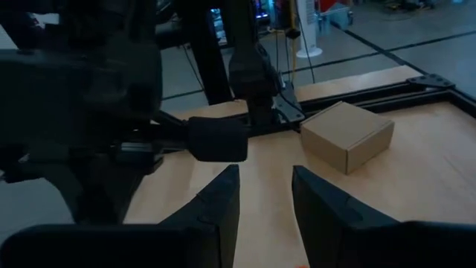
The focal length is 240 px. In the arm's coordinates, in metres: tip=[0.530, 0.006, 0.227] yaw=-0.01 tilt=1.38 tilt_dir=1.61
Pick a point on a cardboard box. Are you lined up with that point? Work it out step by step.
Cardboard box: pixel (347, 135)
Spot straight below the gripper: below the picture
Gap right in the picture ≈ 0.125 m
Gap up in the picture ≈ 0.238 m
Picture right, in the arm's axes = (cos(yaw), sin(yaw)) = (cos(-0.01), sin(-0.01)) = (1.000, -0.010)
Picture up, in the arm's axes = (-sin(yaw), cos(yaw)) = (0.010, 1.000)
Move = gap right · picture right + gap up · picture up = 0.125 · (1.000, -0.010) + 0.238 · (0.010, 1.000) = (0.127, 0.237) m
Goal = tip + move = (0.530, 0.006) + (0.127, 0.237) = (0.657, 0.243) m
Length of the move = √(0.127² + 0.237²) = 0.269 m
Lined up (within 0.02 m)? 0.269 ≥ 0.02, so no
